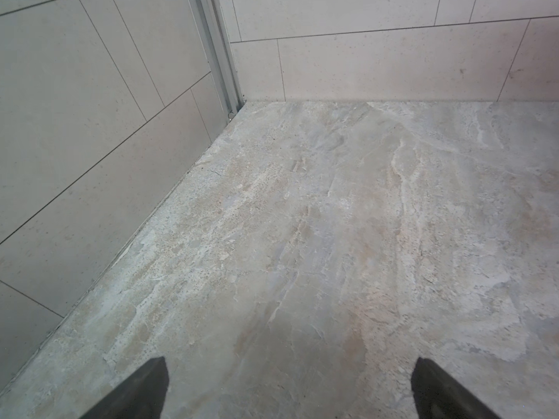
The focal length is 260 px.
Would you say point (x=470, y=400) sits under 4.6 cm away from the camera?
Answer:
No.
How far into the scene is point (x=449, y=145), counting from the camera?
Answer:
27.7 cm.
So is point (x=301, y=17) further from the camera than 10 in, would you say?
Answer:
Yes.
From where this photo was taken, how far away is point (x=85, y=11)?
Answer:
25.1 cm.
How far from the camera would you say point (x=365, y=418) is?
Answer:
13.5 cm.
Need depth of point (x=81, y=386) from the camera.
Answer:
17.7 cm.
